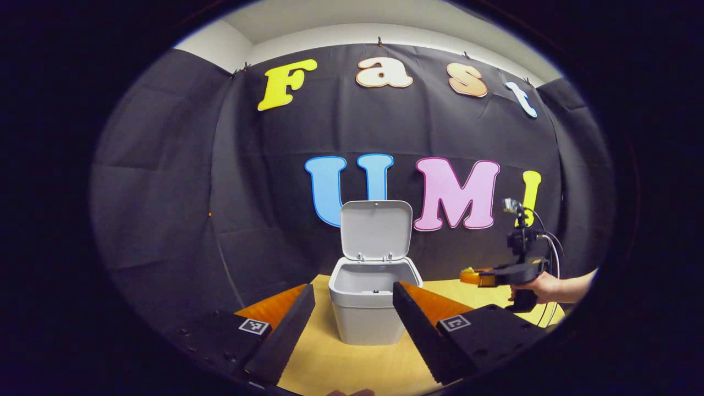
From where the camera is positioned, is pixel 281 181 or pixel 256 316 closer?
pixel 256 316

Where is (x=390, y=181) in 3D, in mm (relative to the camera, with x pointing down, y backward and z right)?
(-92, -621, 140)

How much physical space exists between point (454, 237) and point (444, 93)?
2.247 feet

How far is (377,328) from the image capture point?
336 millimetres

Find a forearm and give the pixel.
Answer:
(572,287)

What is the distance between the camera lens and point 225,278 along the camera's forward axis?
57.8cm

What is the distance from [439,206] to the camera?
61.0 cm

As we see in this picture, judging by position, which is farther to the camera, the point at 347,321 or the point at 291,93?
the point at 291,93

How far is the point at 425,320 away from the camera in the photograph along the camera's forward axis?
73 mm

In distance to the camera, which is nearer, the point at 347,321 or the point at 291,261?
the point at 347,321

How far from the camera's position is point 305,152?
64.6cm

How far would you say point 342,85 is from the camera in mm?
572

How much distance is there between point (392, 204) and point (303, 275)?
65.1 cm

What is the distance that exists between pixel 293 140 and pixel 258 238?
52.6 centimetres

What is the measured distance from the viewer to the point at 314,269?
79.7 centimetres

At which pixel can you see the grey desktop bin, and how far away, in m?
(362, 313), 0.328 m

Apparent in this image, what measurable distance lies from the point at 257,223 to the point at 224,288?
1.326 ft

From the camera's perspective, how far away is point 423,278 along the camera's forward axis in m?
0.723

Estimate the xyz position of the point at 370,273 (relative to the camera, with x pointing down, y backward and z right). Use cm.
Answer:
(25.7, -52.7, 6.3)
